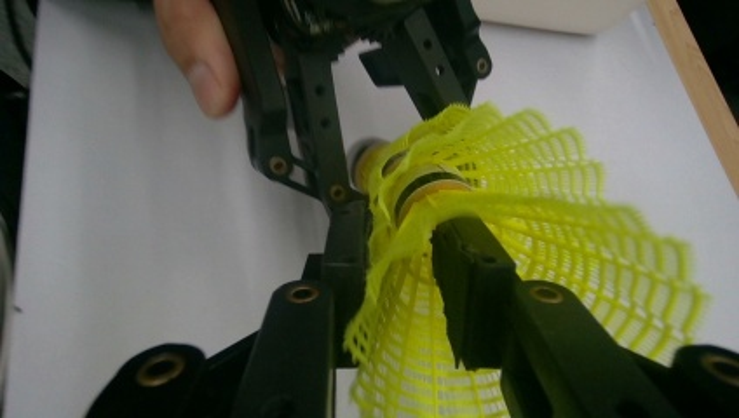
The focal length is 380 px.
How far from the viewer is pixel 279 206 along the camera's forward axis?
0.204m

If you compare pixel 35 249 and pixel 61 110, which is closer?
pixel 35 249

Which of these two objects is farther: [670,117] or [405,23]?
[670,117]

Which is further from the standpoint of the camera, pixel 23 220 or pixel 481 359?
pixel 23 220

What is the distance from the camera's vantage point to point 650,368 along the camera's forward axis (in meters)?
0.060

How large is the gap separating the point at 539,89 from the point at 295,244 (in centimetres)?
22.8

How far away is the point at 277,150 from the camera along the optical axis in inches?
4.67

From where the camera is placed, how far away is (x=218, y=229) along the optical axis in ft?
0.627

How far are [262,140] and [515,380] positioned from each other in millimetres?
92

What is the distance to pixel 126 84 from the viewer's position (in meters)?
0.199

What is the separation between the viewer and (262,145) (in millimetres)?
116

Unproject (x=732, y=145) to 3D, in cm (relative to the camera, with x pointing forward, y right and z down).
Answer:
(38.2, 37.0, -6.6)

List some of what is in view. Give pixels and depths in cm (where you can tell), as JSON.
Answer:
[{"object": "yellow skirt", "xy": [396, 347], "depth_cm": 9.1}, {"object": "banded cork", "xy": [422, 187]}]

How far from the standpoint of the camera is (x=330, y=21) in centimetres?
11.0

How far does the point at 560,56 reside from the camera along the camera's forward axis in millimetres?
316

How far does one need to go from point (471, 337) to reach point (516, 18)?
11.42 inches

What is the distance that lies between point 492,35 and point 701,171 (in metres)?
0.217

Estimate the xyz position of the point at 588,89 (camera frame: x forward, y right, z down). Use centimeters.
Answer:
(31.4, 18.4, -10.1)
